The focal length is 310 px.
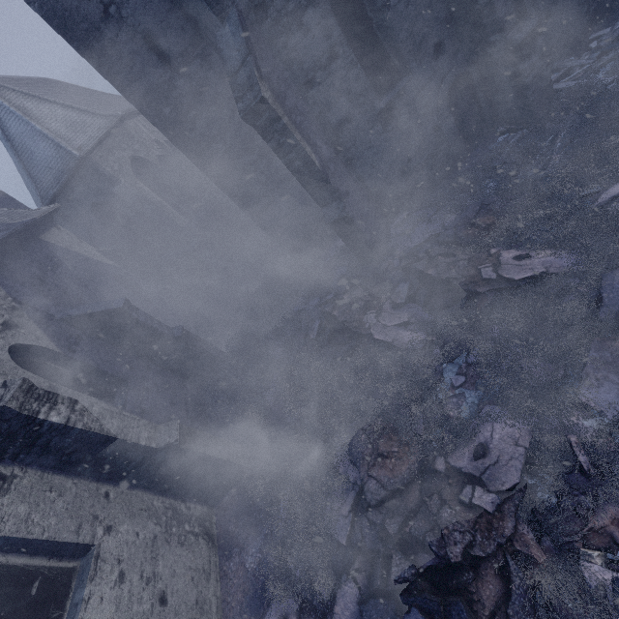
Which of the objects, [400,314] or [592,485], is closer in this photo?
[592,485]

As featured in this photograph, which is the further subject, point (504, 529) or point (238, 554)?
point (238, 554)

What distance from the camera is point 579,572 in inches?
133

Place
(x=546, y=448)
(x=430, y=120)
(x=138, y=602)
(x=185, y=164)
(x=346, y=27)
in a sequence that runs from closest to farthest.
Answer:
(x=546, y=448) → (x=138, y=602) → (x=346, y=27) → (x=430, y=120) → (x=185, y=164)

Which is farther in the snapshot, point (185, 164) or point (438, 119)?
point (185, 164)

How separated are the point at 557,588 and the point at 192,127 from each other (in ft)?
36.7

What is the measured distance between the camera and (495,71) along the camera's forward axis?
288 inches

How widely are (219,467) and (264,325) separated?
4.58 metres

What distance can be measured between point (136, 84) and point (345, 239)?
6519mm

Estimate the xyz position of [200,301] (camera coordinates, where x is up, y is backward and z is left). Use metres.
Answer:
(0.44, -16.67, 5.86)

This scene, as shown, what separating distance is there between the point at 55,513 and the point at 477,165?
11.6 metres

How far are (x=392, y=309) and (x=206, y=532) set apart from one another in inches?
259

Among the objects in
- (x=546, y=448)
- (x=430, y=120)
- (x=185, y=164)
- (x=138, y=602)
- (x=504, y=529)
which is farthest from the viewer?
(x=185, y=164)

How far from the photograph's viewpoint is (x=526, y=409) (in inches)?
173

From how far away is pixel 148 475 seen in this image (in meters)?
6.59

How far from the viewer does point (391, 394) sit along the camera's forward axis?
19.4 ft

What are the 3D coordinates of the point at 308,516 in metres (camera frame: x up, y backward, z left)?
(-3.78, -5.64, 0.03)

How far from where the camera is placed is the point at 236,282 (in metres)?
14.1

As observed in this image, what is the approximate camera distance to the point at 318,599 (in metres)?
4.95

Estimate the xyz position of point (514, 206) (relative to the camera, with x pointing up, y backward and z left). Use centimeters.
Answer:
(216, -650, -430)

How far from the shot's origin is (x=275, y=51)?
641 centimetres

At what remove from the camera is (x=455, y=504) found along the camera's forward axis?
4.11 meters

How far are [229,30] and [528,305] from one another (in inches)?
290
